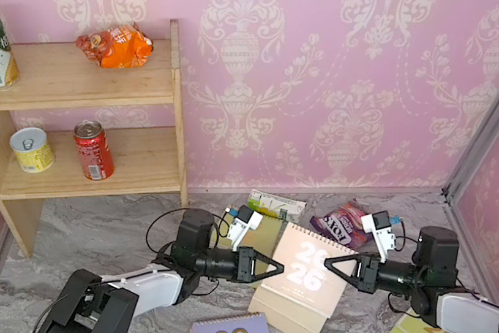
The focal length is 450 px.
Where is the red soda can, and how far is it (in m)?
(95, 148), 0.883 m
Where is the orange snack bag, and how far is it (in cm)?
(128, 46), 77.9 cm
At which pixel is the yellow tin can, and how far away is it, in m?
(31, 146), 0.938 m
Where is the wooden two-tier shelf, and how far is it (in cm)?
(50, 77), 82.1 cm
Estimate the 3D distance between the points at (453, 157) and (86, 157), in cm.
92.3
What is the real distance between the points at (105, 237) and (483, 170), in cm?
96.6
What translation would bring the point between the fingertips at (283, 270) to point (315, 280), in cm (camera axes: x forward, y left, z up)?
-0.3, -6.1, -2.0
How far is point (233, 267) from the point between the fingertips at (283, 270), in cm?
10.8
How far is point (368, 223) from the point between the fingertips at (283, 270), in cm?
18.0
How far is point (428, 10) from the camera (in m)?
0.89
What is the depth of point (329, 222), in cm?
111.6
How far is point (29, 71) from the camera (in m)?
0.83
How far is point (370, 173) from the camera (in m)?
1.22
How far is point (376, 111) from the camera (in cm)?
107.2
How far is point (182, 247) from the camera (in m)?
0.80
